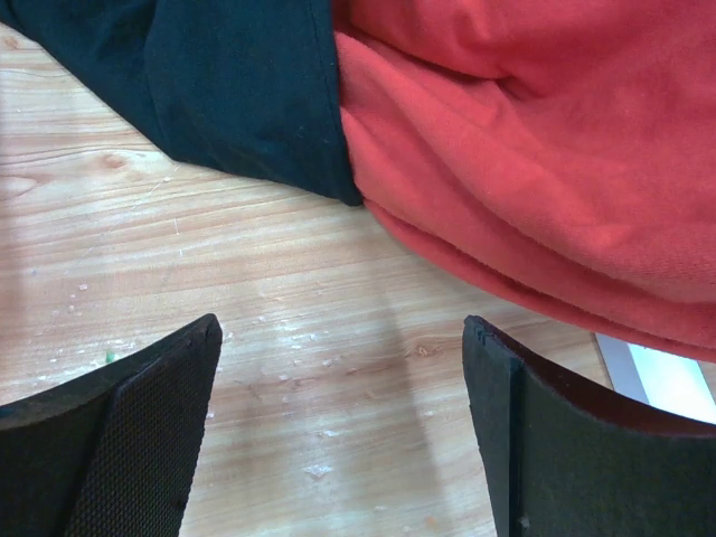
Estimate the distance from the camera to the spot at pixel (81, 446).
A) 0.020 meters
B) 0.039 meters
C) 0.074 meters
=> C
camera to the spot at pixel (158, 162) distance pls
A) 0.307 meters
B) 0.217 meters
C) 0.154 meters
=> B
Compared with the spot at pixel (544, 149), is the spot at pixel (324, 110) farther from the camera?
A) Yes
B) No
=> B
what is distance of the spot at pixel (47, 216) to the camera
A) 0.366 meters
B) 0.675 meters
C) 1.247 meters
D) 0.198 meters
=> D
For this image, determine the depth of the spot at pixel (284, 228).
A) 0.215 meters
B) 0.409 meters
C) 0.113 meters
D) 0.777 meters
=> A
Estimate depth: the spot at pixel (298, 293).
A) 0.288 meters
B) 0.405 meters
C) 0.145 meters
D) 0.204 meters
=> D
